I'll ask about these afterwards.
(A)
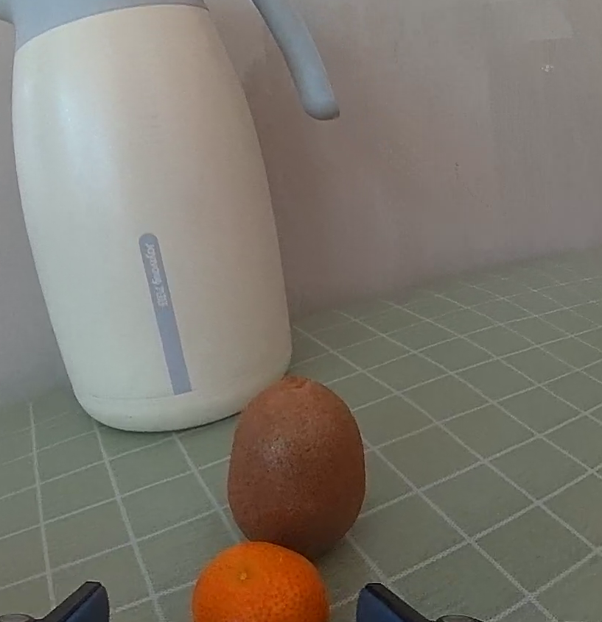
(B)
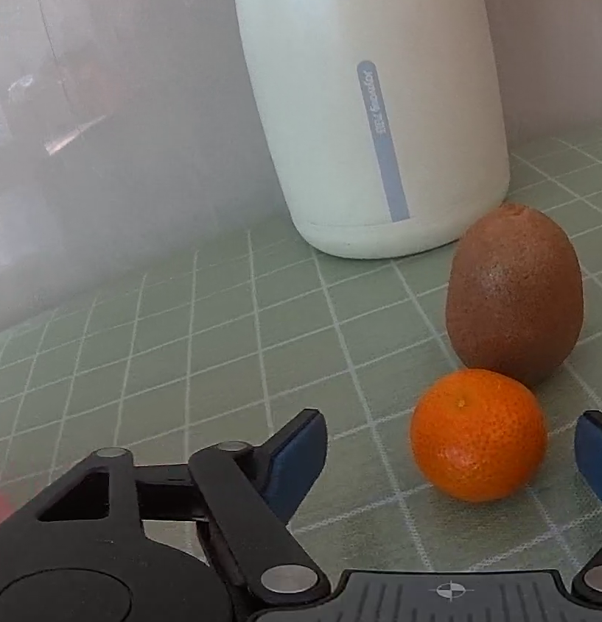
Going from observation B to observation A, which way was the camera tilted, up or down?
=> Up
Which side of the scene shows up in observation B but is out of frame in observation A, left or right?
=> Left
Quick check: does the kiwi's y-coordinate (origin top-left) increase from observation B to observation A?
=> Yes
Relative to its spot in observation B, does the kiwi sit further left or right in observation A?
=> Left
